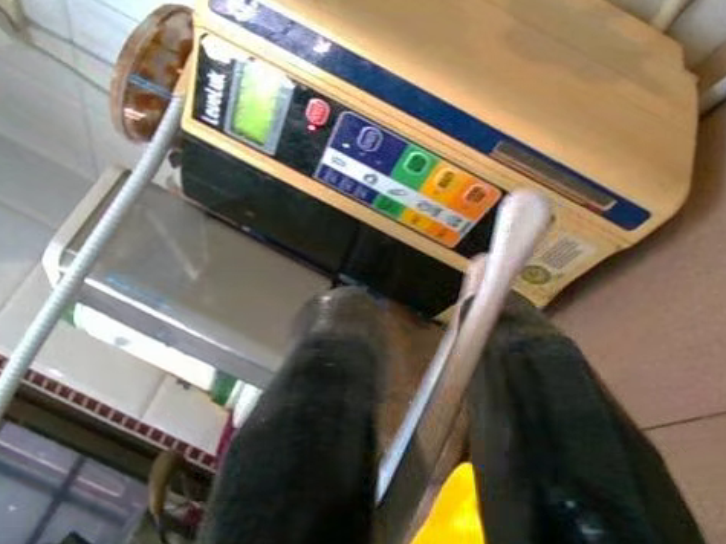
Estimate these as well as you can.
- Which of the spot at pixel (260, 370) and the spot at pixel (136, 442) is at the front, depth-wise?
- The spot at pixel (260, 370).
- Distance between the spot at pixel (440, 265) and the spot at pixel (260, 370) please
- roughly 17.5 centimetres
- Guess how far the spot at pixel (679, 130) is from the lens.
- Approximately 32.9 centimetres.
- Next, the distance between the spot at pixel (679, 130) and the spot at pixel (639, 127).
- I get 2.6 centimetres.
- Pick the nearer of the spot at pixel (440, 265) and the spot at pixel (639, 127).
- The spot at pixel (639, 127) is nearer the lens.
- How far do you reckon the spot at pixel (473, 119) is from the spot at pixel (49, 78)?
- That's roughly 63.6 centimetres.
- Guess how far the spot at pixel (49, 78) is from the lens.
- I'd say 74.1 centimetres.
